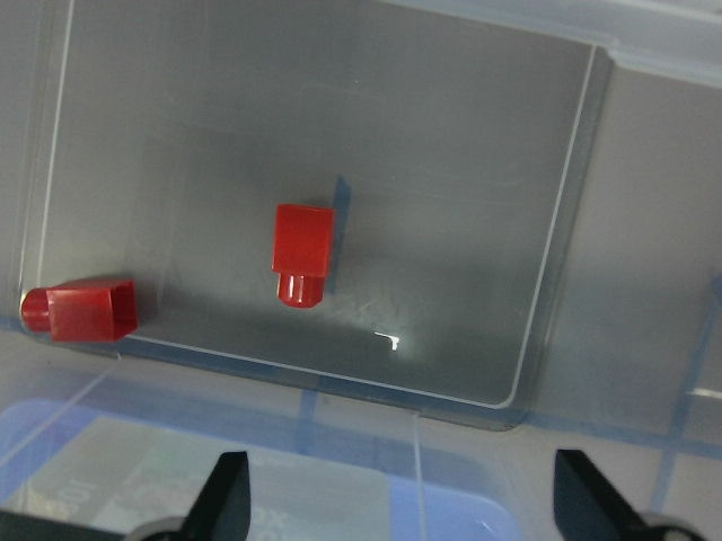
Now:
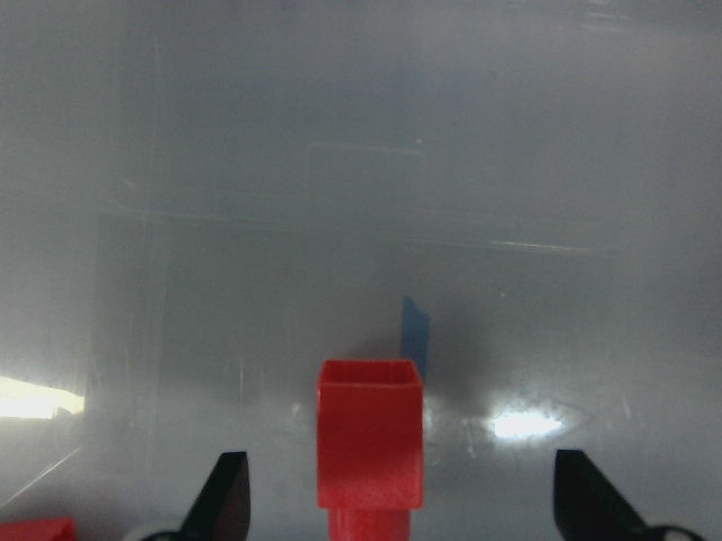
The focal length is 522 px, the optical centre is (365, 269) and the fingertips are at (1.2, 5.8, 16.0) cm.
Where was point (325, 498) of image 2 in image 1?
[277, 267]
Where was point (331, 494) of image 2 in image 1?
[280, 264]
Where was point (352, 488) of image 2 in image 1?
[292, 262]
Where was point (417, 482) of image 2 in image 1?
[326, 263]
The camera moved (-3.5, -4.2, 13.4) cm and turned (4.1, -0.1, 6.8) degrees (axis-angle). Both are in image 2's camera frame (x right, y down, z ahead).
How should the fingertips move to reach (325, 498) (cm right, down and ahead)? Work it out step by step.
Same point in image 1: (277, 267)
Lens distortion: small
Without the rotation = (277, 267) rotated by (-4.1, 0.1, -6.8) degrees = (280, 315)
Parallax in y = 315 - 498 = -183 px
Pixels from centre = 315 - 269 = 46 px
Depth = (focal length × move down - pixels from centre × move ahead) / parallax = (522 × (-4.2) - 46 × 13.4) / (-183) = (-2192.4 - 616.4) / (-183) = -2808.8 / (-183) = 15.3 cm
Right of the camera = (x - centre x) × depth / focal length = (325 - 365) × 15.3 / 522 = -1.2 cm
Down from the camera = (y - centre y) × depth / focal length = (498 - 269) × 15.3 / 522 = 6.7 cm
From the fingertips = (right, down, depth) - fingertips = (-1.2, 6.7, 15.3) - (1.2, 5.8, 16.0) = (-2.4, 0.9, -0.7) cm
Would closing now pinch that exact spot? maybe
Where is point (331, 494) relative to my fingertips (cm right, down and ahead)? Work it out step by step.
Same point in image 1: (280, 264)
Lens distortion: small
Without the rotation = (280, 264) rotated by (-4.1, 0.1, -6.8) degrees = (283, 311)
Parallax in y = 311 - 494 = -183 px
Pixels from centre = 311 - 269 = 42 px
Depth = (focal length × move down - pixels from centre × move ahead) / parallax = (522 × (-4.2) - 42 × 13.4) / (-183) = (-2192.4 - 562.8) / (-183) = -2755.2 / (-183) = 15.1 cm
Right of the camera = (x - centre x) × depth / focal length = (331 - 365) × 15.1 / 522 = -1.0 cm
Down from the camera = (y - centre y) × depth / focal length = (494 - 269) × 15.1 / 522 = 6.5 cm
From the fingertips = (right, down, depth) - fingertips = (-1.0, 6.5, 15.1) - (1.2, 5.8, 16.0) = (-2.2, 0.7, -0.9) cm
Would closing now pinch that exact spot? maybe
